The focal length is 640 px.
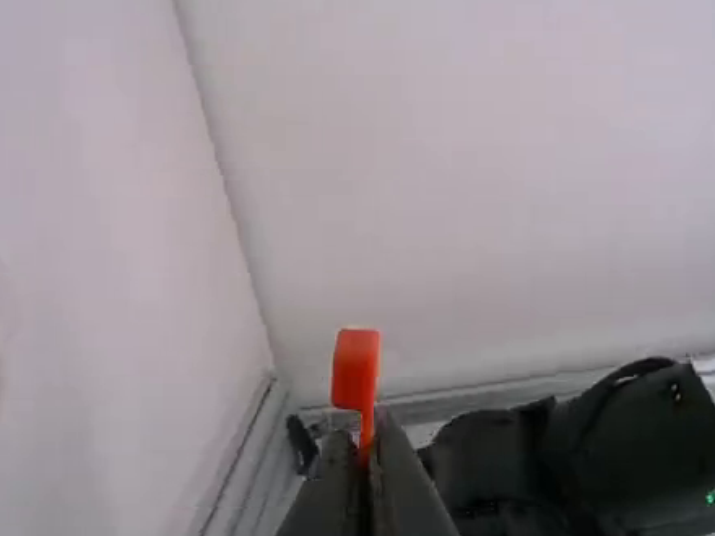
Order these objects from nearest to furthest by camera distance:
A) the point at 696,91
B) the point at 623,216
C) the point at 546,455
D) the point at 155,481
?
the point at 546,455, the point at 155,481, the point at 696,91, the point at 623,216

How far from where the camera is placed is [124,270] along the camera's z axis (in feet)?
2.01

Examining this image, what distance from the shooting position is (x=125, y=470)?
1.848 ft

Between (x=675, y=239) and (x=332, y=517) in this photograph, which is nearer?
(x=332, y=517)

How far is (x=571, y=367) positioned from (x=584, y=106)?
0.38m

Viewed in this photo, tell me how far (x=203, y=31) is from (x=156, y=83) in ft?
0.47

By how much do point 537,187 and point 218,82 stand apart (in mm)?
462

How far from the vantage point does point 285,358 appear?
3.246ft

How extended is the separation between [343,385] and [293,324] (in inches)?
34.92

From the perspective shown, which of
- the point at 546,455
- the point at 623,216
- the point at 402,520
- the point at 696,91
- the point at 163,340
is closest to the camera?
the point at 402,520

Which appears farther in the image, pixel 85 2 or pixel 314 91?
pixel 314 91

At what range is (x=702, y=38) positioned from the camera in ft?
2.54

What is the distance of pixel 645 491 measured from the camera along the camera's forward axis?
247 mm

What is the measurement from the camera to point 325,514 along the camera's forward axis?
0.224ft

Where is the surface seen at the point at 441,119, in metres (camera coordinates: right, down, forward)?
(0.113, -0.201, 0.847)

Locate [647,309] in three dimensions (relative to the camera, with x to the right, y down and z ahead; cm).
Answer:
(41.4, 5.8, 90.4)

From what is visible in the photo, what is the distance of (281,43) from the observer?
836mm

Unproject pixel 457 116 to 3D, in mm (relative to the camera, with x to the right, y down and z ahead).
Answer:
(134, -205, 843)

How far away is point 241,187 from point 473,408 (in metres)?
0.47

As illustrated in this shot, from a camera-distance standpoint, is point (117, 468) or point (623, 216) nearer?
point (117, 468)

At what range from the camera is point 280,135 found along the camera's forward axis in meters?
0.88

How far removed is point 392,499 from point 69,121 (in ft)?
1.89

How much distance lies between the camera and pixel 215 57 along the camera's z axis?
0.85 m
